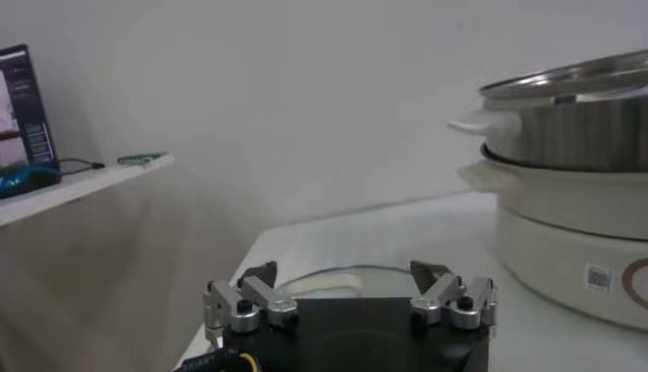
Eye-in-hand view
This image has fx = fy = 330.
Query: Which one is more distant from the lens: the surface at (285, 112) or the surface at (455, 259)?
Result: the surface at (285, 112)
Query: What's the camera's distance to the surface at (130, 150)? (in inches) Round it.
Result: approximately 29 inches
Query: How far does the surface at (25, 328) sit from the surface at (115, 108)? (in inches) Round it.
Result: approximately 26 inches
Query: Find the depth of the surface at (216, 43). (in inches) Round it.
Result: approximately 26 inches
Query: How far does the surface at (285, 112) sit from the surface at (381, 146)? (in inches) Round it.
Result: approximately 8 inches
Query: The surface at (25, 328) or the surface at (381, 146): which one is farther away from the camera?
Result: the surface at (25, 328)
Query: Quick one: depth of the surface at (115, 108)? (in inches) Round it.
Result: approximately 28 inches
